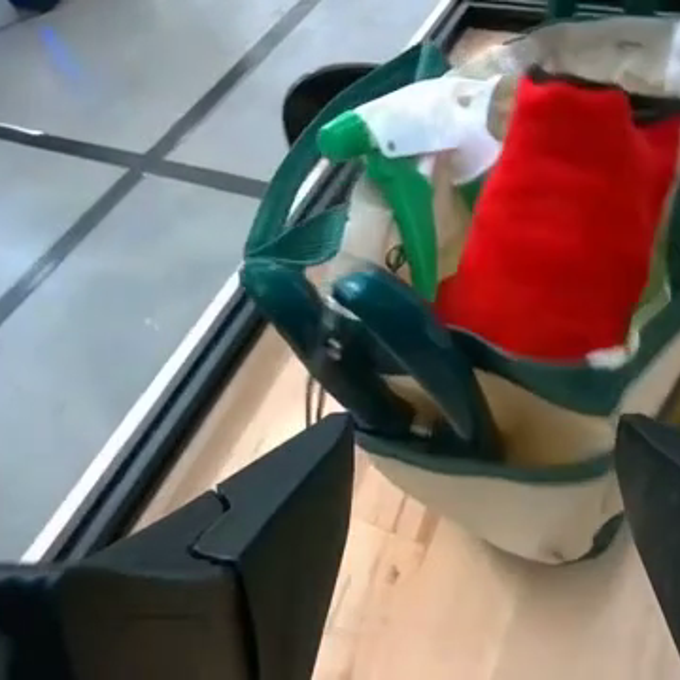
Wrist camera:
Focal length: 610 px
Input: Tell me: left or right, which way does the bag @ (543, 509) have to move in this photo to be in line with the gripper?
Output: Left
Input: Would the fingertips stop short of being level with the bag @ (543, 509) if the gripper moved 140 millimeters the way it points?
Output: No
